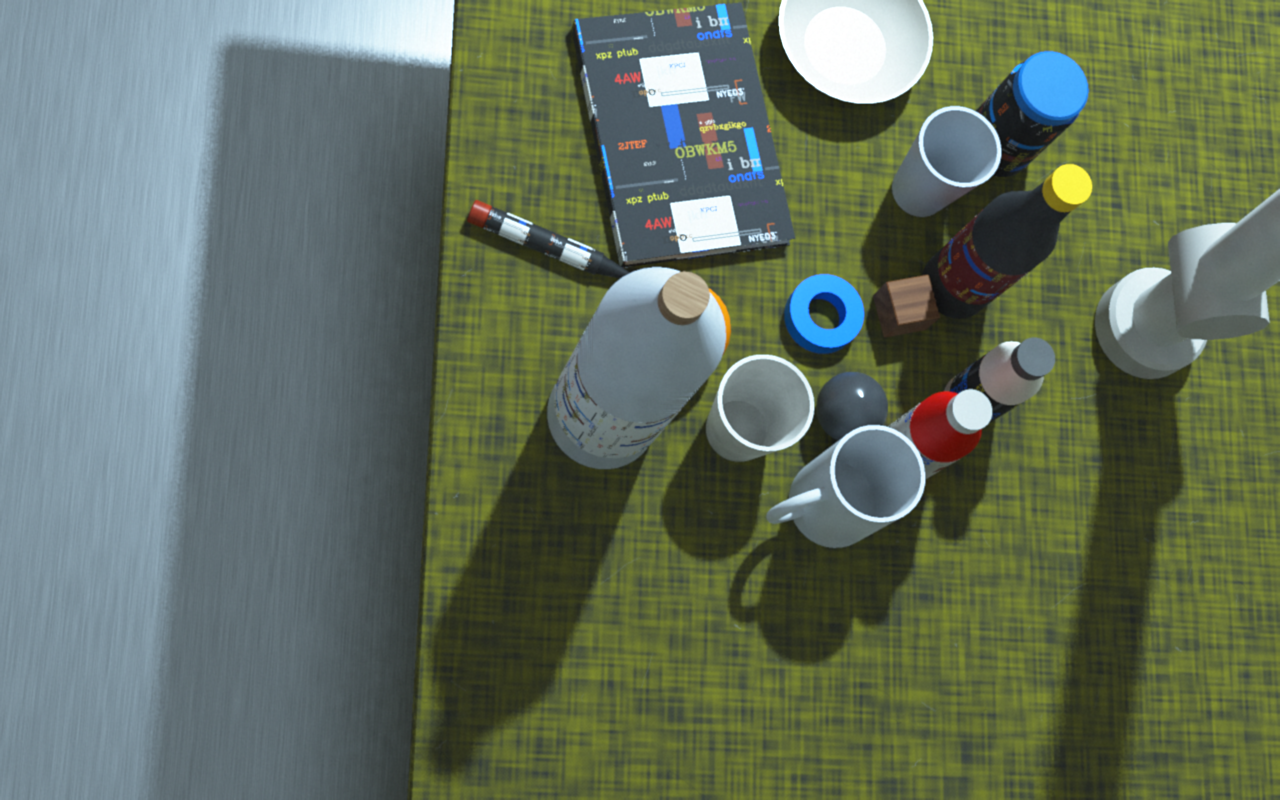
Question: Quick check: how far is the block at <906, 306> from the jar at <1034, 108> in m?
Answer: 0.18

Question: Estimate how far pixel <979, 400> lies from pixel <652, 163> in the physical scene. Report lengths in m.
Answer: 0.34

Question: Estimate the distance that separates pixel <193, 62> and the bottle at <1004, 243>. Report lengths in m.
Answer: 1.16

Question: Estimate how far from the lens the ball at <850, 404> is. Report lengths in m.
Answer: 1.36

